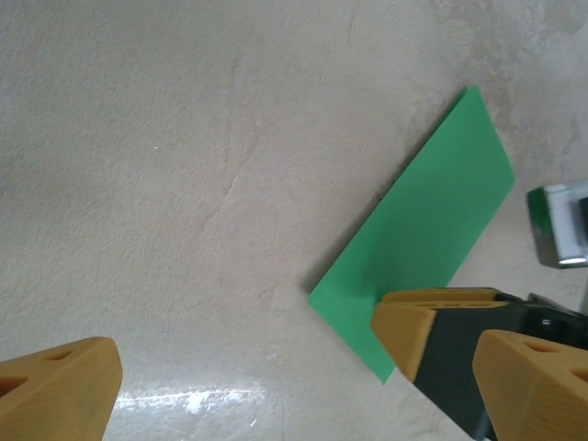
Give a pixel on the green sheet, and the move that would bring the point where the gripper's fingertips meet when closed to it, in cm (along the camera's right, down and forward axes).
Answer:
(418, 239), offset (8.8, -2.0, 15.5)

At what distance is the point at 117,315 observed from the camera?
149 mm

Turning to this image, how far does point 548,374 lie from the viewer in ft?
0.222

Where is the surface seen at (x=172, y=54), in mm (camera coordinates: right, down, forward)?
(-49, -68, 149)

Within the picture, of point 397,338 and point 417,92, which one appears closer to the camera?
point 397,338

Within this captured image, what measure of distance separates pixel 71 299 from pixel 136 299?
0.024 m

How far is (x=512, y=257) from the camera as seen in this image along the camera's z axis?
1.072ft

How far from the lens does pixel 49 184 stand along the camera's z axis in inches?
5.16

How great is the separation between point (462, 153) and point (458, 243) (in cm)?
6.9

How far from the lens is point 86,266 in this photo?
5.55 inches

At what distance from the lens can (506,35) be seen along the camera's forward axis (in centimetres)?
27.7

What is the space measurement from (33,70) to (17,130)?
0.071 feet

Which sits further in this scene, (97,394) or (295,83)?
(295,83)

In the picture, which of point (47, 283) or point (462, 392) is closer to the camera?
point (47, 283)

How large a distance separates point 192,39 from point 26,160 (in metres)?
0.081

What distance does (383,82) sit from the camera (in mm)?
214

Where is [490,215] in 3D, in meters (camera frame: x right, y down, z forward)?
(0.166, -0.002, 0.295)

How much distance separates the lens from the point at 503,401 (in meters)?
0.083
